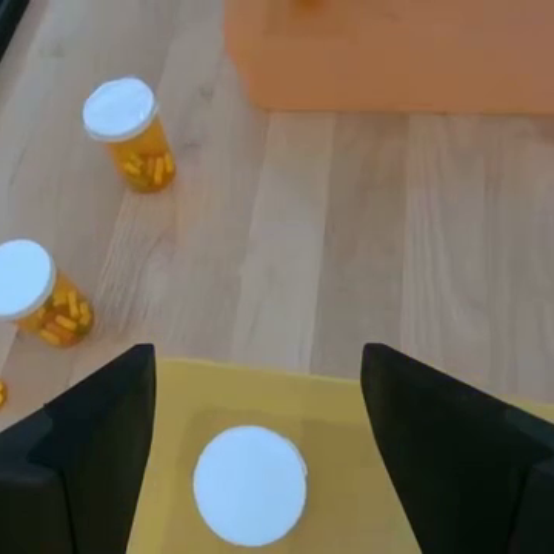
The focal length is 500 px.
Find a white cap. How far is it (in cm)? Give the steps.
Location: (248, 483)
Edges: (194, 486), (305, 486)
Apparent size = 305 − 194 = 111 px
True size ≈ 4.3 cm
Distance from the camera = focal length × true size / apparent size = 500 × 4.3 / 111 = 19.4 cm
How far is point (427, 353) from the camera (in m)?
0.269
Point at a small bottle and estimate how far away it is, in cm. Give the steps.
Location: (25, 293)
Edges: (20, 328), (51, 260)
Apparent size = √((51 − 20)² + (328 − 260)²) = 75 px
True size ≈ 4.1 cm
Distance from the camera = focal length × true size / apparent size = 500 × 4.1 / 75 = 27.3 cm
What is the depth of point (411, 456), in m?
0.085
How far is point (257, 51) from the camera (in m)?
0.308
